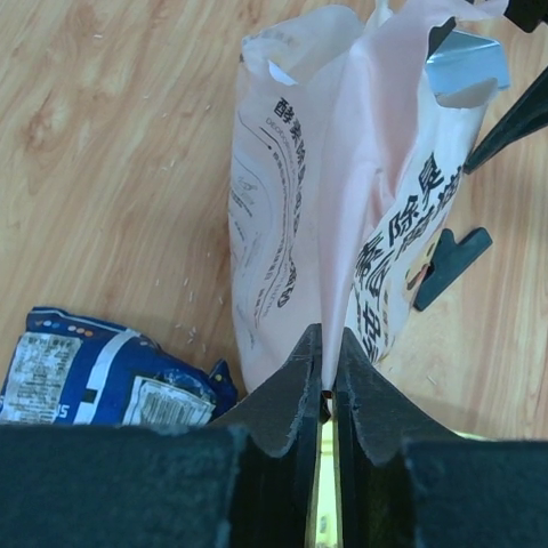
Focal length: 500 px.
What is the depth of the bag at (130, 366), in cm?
34.8
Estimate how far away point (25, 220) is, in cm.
40.0
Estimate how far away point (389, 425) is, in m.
0.079
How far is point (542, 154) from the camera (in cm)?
50.1
